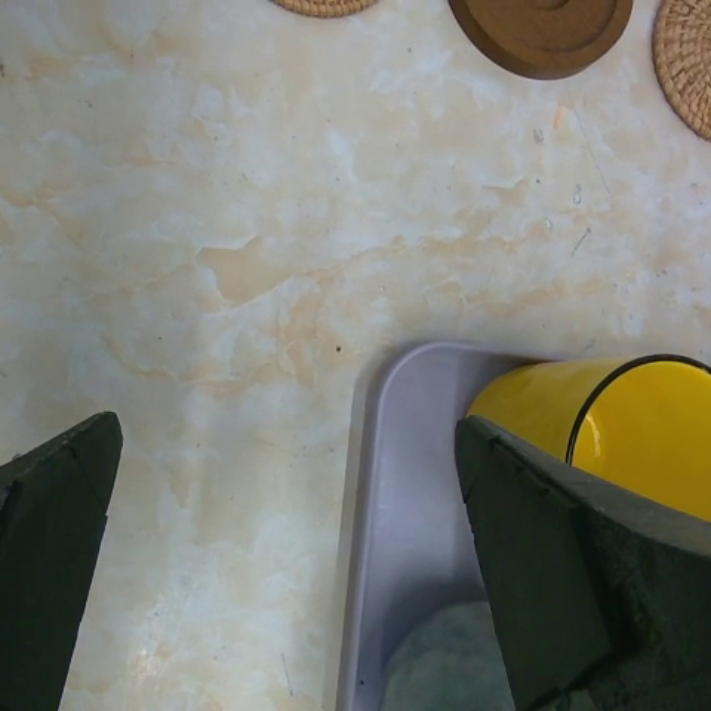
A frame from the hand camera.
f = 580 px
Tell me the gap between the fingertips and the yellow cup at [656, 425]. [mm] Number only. 192
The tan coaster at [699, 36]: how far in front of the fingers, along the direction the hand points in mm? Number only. 271
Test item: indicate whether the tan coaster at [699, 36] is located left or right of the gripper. right
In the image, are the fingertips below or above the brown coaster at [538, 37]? below
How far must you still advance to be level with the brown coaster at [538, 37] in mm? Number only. 239
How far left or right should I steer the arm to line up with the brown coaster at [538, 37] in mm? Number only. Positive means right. +129
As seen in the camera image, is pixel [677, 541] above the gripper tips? no
